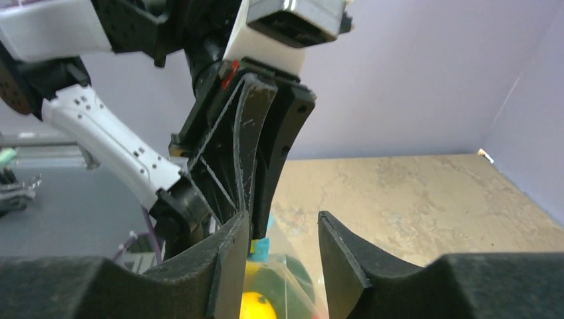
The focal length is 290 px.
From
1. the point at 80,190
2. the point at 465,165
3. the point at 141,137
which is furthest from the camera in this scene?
the point at 465,165

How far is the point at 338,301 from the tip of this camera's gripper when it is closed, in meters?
0.068

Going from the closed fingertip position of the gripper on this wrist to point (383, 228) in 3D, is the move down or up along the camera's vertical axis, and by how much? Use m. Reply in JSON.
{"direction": "down", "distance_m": 0.103}

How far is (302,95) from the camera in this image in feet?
0.643

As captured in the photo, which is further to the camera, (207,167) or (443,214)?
(443,214)

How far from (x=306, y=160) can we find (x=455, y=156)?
0.413 meters

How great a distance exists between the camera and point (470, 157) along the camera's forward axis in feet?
2.596

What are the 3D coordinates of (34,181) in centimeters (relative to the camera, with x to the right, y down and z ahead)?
(-51.9, 3.8, 58.7)

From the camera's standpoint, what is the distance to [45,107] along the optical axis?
1.228 feet

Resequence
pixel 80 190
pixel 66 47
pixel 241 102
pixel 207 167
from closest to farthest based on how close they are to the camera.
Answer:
1. pixel 241 102
2. pixel 207 167
3. pixel 66 47
4. pixel 80 190

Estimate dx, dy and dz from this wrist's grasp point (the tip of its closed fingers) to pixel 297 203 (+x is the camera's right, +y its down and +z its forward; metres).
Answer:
(0.024, 0.060, 0.469)

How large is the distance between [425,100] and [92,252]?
78.6cm

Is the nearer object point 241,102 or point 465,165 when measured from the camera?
point 241,102

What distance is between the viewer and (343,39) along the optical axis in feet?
2.004

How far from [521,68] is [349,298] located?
881 millimetres

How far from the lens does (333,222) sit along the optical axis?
0.116 meters

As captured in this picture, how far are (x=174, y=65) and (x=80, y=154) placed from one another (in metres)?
0.346

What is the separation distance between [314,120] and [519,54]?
509 mm

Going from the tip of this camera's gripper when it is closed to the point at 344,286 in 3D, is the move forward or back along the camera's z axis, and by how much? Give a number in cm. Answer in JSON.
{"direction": "back", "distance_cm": 7.3}

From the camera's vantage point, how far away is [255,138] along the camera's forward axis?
0.190m

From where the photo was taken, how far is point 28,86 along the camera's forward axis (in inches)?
14.18

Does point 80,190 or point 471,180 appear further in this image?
point 471,180

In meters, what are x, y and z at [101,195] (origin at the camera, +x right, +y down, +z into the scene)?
(-0.390, 0.068, 0.600)

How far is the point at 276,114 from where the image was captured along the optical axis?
19.9 centimetres

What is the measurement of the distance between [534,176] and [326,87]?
0.535 meters

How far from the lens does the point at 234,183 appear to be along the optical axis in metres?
0.201

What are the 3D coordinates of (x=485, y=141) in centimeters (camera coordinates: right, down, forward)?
(56.7, -6.2, 82.0)
